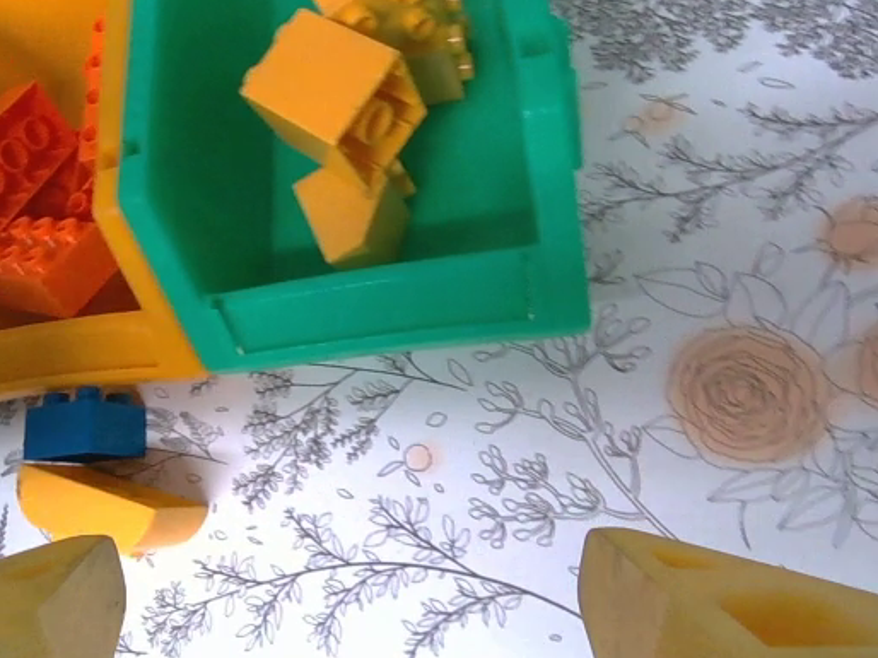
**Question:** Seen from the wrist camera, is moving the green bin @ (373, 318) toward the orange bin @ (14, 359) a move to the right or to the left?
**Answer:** Left.

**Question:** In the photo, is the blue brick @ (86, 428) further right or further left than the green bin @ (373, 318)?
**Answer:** Left.

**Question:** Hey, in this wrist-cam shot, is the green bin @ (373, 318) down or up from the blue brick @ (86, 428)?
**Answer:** Up.

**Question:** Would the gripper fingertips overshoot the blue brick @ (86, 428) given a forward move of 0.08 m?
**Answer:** No.

